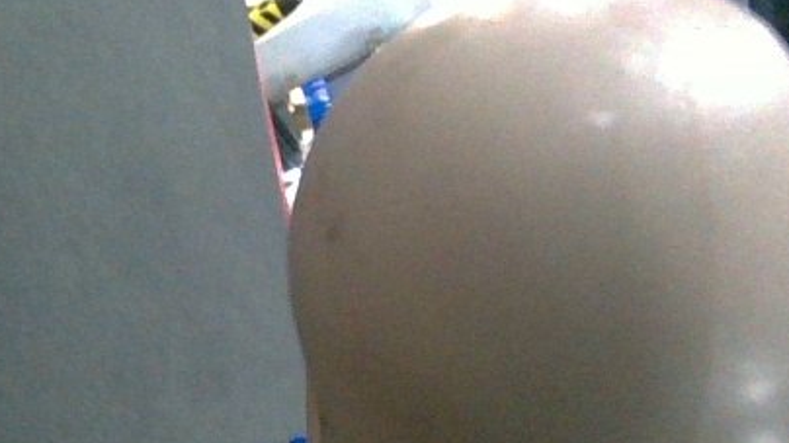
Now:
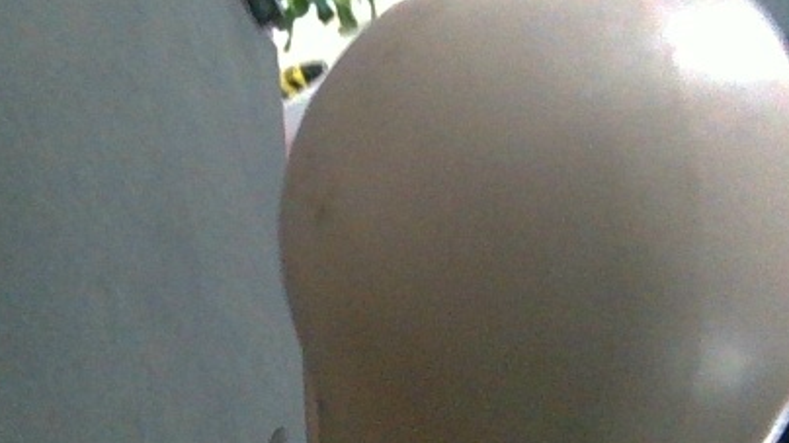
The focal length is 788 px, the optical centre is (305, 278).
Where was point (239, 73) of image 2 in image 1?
[201, 10]
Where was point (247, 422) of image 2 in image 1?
[238, 366]
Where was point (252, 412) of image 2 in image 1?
[244, 356]
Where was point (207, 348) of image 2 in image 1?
[190, 296]
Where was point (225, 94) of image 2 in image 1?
[188, 34]
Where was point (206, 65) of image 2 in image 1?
[164, 6]
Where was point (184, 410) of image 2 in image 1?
[170, 361]
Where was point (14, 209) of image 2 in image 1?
out of view
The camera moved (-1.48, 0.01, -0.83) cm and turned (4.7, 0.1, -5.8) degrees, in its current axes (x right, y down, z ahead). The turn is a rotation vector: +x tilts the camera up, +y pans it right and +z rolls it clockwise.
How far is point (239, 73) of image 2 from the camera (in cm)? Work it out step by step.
Match in image 1: (201, 10)
Lens distortion: small
Without the rotation = (201, 10) rotated by (-4.7, -0.1, 5.8) degrees = (226, 71)
Disparity in x = 226 - 239 = -13 px
Pixels from centre = 226 - 305 = -79 px
Depth = (focal length * move right - pixels from centre * move ahead) / disparity = (788 * (-1.48) - (-79) * (-0.83)) / (-13) = (-1166.24 - 65.57) / (-13) = -1231.81 / (-13) = 94.8 cm
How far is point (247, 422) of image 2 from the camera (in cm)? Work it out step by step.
Match in image 1: (238, 366)
Lens distortion: small
Without the rotation = (238, 366) rotated by (-4.7, -0.1, 5.8) degrees = (224, 425)
Disparity in x = 224 - 247 = -23 px
Pixels from centre = 224 - 305 = -81 px
Depth = (focal length * move right - pixels from centre * move ahead) / disparity = (788 * (-1.48) - (-81) * (-0.83)) / (-23) = (-1166.24 - 67.23) / (-23) = -1233.47 / (-23) = 53.6 cm
